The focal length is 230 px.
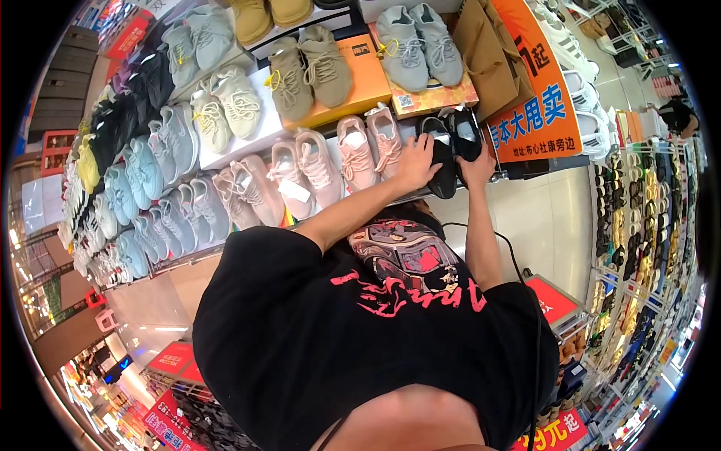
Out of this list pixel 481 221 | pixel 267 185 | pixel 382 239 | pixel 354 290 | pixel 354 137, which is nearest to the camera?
pixel 354 290

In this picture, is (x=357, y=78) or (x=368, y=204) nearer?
(x=368, y=204)

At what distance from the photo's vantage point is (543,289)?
1.151 meters

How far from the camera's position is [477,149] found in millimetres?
521

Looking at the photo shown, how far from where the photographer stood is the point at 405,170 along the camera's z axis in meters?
0.514

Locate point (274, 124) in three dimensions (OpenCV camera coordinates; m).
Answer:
(-0.226, -0.260, 0.526)

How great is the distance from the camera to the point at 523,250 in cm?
142.2

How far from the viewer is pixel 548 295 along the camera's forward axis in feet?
3.596

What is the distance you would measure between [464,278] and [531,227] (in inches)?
63.38

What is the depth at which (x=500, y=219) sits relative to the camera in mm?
1448

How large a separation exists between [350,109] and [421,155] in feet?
0.714

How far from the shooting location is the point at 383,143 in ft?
1.757

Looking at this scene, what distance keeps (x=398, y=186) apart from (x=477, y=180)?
0.672 feet

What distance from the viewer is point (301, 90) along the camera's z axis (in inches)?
18.19

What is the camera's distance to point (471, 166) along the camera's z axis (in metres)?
0.513

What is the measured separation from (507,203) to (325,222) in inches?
58.87

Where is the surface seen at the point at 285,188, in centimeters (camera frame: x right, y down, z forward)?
(-20.9, -10.1, 59.9)

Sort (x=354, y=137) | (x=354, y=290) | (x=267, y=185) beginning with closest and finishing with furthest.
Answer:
(x=354, y=290), (x=354, y=137), (x=267, y=185)

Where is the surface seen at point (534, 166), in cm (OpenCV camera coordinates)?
(41.2, -14.0, 42.5)

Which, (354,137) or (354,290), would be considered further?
(354,137)

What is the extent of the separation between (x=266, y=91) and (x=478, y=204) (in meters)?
0.612

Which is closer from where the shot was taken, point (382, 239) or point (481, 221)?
point (382, 239)

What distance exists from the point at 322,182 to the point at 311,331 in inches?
18.82
